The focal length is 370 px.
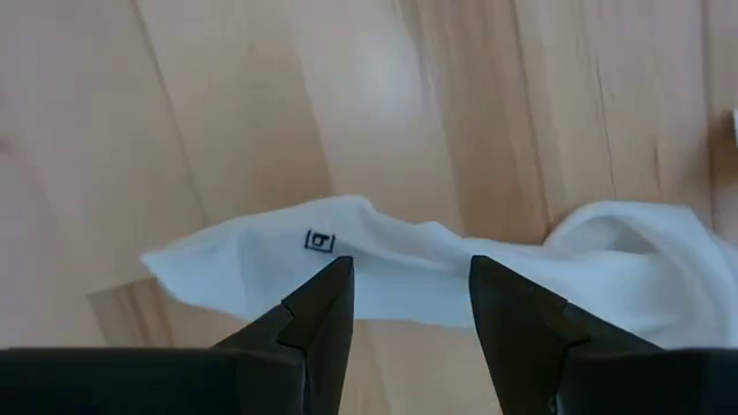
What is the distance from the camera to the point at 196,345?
0.426ft

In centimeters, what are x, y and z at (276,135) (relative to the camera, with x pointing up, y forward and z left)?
(2.5, 12.5, 3.3)

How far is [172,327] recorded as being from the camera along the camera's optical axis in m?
0.13

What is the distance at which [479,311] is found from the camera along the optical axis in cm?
9.5

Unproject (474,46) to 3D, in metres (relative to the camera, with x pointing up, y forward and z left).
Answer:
(0.058, 0.132, -0.035)

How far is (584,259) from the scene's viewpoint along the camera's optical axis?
136 millimetres

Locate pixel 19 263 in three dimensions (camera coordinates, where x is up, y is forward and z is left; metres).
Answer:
(-0.017, 0.117, 0.113)

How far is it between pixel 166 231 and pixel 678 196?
200 mm

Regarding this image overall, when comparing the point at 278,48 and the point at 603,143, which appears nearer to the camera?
the point at 278,48

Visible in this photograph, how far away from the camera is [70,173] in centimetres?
11.6

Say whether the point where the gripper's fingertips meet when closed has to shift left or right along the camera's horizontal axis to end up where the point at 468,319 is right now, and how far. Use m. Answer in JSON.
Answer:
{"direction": "right", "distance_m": 0.023}

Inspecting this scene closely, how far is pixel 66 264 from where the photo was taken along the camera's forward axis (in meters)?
0.12

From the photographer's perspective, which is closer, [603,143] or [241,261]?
[241,261]

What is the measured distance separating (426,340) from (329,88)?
0.10m

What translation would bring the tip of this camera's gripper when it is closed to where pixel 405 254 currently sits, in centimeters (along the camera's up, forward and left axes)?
(0.4, 1.0, 0.1)

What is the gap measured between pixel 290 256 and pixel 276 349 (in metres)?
0.06

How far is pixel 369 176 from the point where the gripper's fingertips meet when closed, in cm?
4.0

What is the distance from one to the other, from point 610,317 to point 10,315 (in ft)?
0.67

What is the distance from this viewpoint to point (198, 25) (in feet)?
0.38

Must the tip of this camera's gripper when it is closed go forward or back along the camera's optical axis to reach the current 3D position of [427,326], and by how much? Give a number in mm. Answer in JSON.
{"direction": "forward", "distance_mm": 35}

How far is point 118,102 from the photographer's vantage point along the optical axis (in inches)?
4.53

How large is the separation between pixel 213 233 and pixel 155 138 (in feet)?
0.12

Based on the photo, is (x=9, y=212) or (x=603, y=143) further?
(x=603, y=143)

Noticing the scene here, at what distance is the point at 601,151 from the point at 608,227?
30 mm

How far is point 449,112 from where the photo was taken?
0.439 ft
